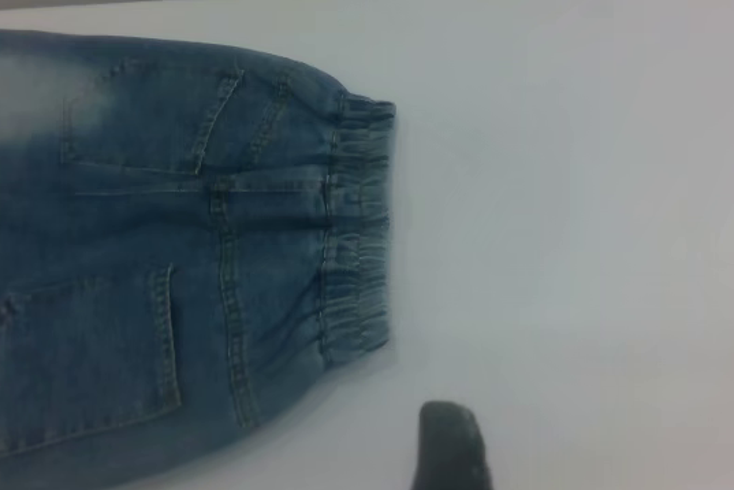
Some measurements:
A gripper closing on the waistband needs an opening of about 4 centimetres.
The waistband sits 54 centimetres from the camera.
